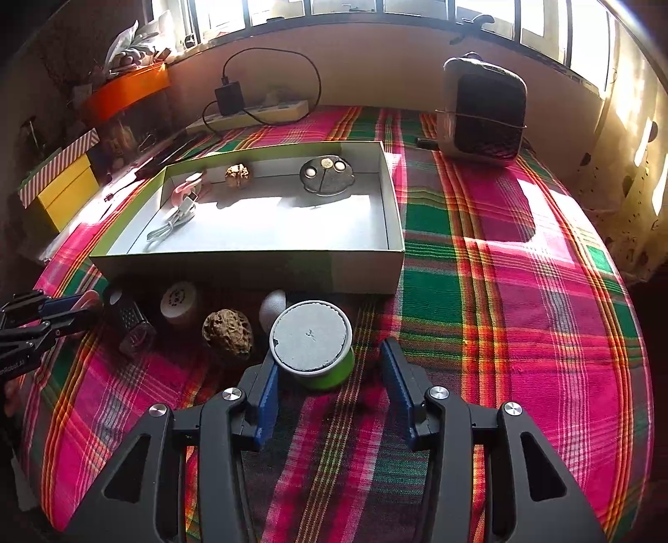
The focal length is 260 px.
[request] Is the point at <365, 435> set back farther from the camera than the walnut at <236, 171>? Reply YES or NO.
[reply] NO
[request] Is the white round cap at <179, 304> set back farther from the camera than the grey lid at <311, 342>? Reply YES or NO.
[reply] YES
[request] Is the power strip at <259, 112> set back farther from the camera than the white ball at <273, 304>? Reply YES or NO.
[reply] YES
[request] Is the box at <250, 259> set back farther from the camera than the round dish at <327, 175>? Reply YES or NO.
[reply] NO
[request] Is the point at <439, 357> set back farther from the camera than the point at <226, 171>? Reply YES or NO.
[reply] NO
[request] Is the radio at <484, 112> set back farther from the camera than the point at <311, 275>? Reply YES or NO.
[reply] YES
